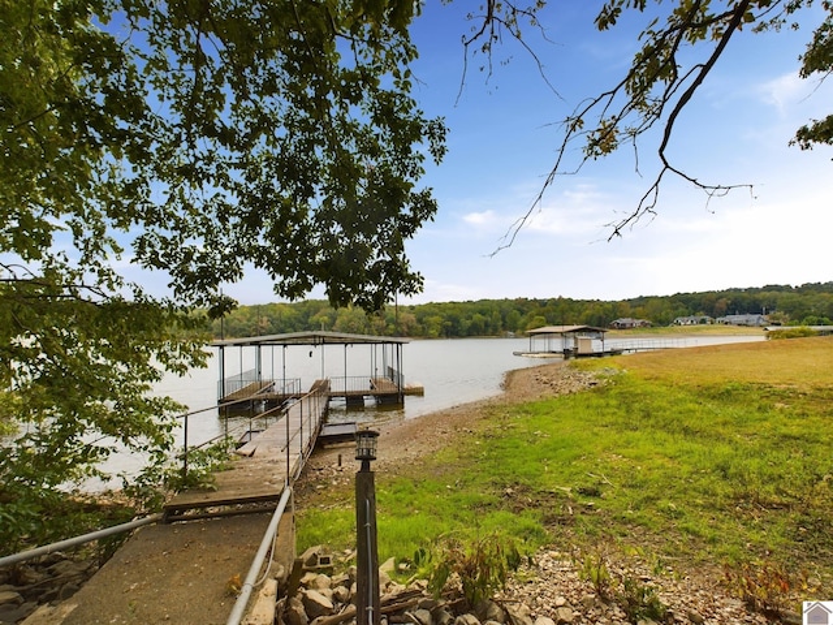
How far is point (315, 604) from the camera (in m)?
3.873
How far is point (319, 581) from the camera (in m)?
4.379
